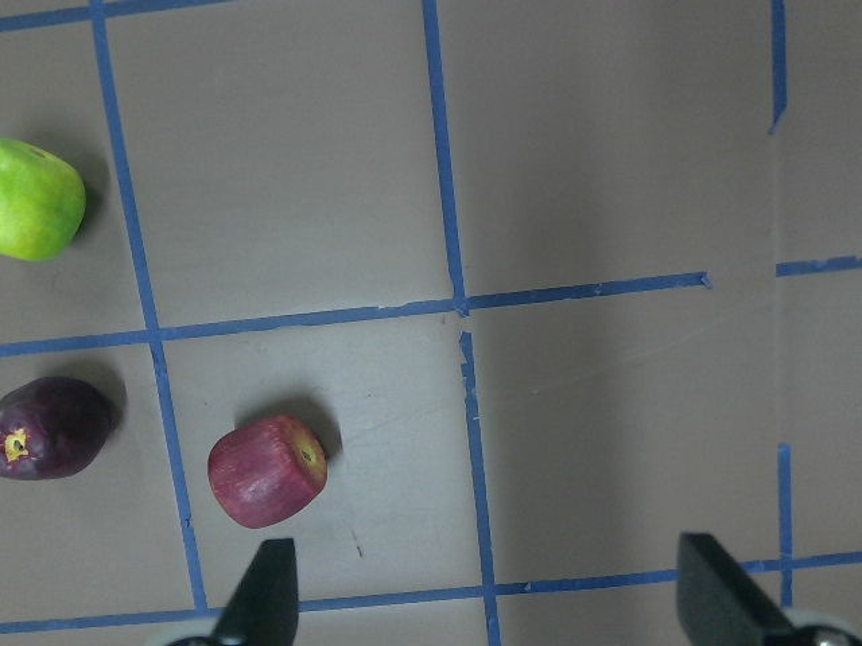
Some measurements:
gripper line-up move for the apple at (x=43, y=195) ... 0.275 metres left, 0.114 metres up
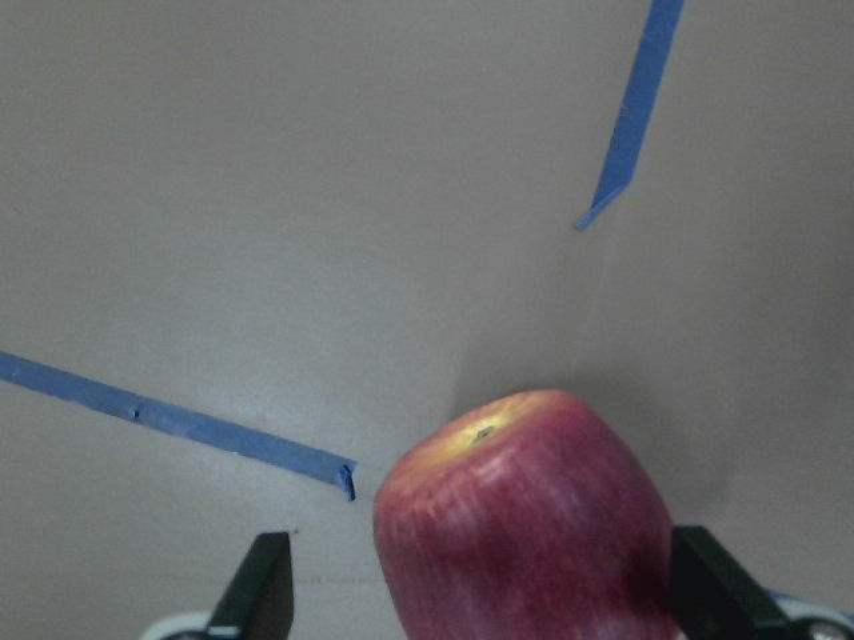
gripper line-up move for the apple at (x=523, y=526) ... 0.011 metres right, 0.009 metres up
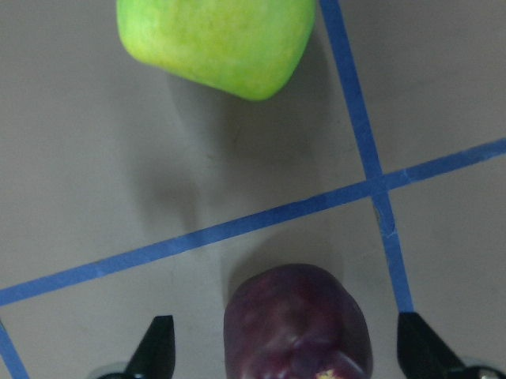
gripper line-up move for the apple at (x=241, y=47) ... 0.017 metres left, 0.112 metres up
